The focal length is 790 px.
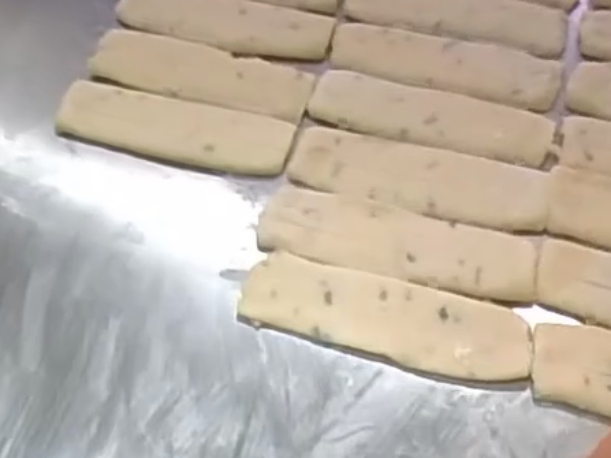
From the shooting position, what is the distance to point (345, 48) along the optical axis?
65.8 centimetres

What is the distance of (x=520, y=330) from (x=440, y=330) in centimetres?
5.2

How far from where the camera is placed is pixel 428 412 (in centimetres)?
50.0

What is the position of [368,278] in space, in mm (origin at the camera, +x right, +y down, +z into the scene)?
(43, 34, 542)

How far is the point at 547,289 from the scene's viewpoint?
20.77 inches

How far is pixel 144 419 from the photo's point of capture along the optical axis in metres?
0.523

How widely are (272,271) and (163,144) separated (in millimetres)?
140

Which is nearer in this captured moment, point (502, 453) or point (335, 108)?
point (502, 453)

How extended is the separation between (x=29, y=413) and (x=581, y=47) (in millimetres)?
499

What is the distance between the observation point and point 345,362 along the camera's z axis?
1.707 ft

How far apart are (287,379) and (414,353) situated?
84 mm

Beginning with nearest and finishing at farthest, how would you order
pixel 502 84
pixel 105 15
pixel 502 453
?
pixel 502 453 → pixel 502 84 → pixel 105 15

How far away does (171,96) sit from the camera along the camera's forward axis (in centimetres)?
64.5

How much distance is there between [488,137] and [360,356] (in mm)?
194

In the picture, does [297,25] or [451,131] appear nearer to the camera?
[451,131]

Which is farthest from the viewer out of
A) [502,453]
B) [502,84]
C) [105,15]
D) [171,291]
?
[105,15]

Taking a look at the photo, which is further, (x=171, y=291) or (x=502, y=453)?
(x=171, y=291)

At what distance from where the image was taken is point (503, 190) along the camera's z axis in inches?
22.50

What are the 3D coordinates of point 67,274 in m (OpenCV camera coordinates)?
(-0.165, 0.031, 0.565)

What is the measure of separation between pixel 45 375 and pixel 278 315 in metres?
0.159

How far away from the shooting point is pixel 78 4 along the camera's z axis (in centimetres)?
72.6

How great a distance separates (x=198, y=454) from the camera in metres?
0.507

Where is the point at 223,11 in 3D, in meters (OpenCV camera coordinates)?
(-0.071, -0.188, 0.686)
